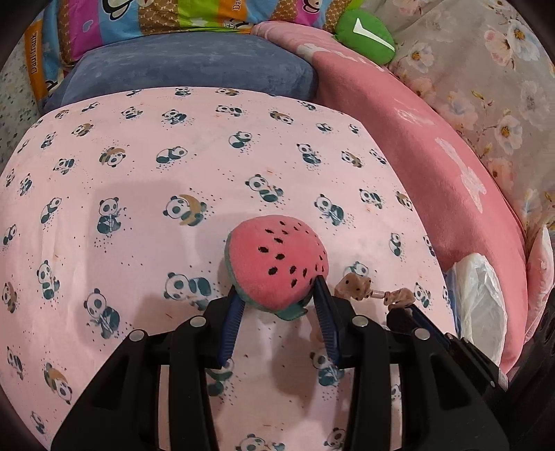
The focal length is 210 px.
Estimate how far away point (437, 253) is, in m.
0.397
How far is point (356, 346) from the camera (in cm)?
6.7
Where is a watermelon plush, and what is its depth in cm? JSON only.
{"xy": [276, 257], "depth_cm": 10.7}
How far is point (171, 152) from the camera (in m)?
0.193
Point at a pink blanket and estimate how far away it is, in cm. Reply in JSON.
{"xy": [425, 166], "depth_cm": 37.8}
